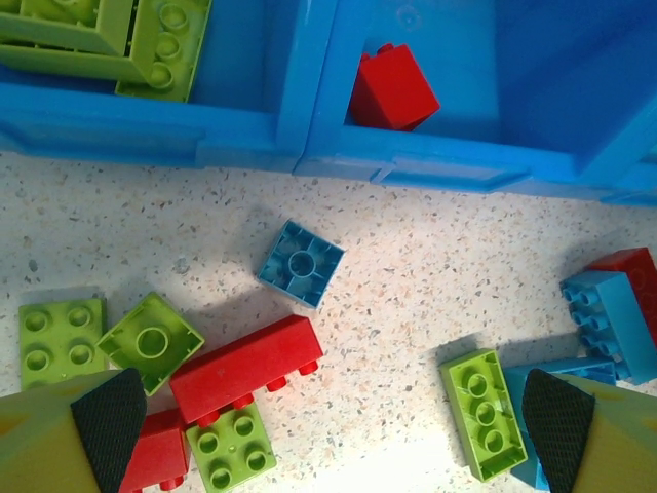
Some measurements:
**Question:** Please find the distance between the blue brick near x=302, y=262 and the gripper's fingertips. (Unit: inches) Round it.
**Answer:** 4 inches

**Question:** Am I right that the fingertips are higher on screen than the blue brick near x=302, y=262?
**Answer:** no

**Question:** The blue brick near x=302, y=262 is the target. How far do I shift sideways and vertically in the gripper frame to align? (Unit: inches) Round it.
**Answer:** left by 1 inch, down by 1 inch

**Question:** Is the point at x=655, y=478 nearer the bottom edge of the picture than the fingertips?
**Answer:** yes

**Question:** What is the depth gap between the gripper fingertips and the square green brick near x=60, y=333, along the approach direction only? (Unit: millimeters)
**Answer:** 65 millimeters

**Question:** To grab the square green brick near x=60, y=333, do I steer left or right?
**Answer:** left

